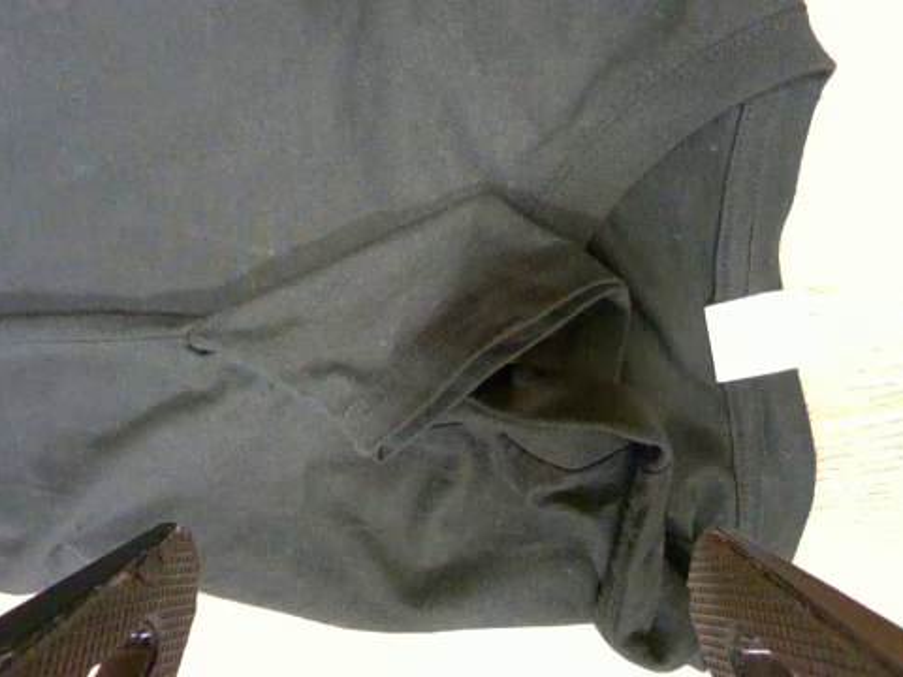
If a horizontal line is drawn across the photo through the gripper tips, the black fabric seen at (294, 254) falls above it.
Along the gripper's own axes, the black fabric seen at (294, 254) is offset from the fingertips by 6 cm left, 0 cm up and 16 cm forward.
